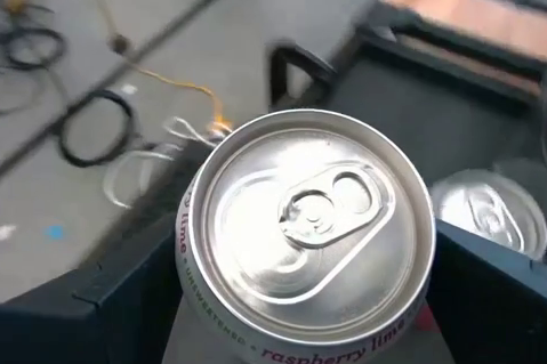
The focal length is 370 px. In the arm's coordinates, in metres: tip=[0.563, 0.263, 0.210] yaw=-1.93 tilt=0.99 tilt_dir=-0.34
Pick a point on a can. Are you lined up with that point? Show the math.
Can: at (307, 227)
Going straight down, the gripper lands at: (305, 234)
Error right in the image: about -0.002 m
Error up in the image: about -0.010 m
Image right, in the arm's axes = (cos(yaw), sin(yaw)) = (cos(-1.93), sin(-1.93)) = (-0.352, -0.936)
Image up, in the arm's axes = (-sin(yaw), cos(yaw)) = (0.936, -0.352)
Move = error right * image right + error up * image up = -0.002 * (-0.352, -0.936) + (-0.010) * (0.936, -0.352) = (-0.009, 0.005) m
Target = tip + move = (0.563, 0.263) + (-0.009, 0.005) = (0.554, 0.268) m
Distance to move = sqrt((-0.009)^2 + 0.005^2) = 0.010 m
Lined up (within 0.02 m)? 0.010 < 0.02, so yes
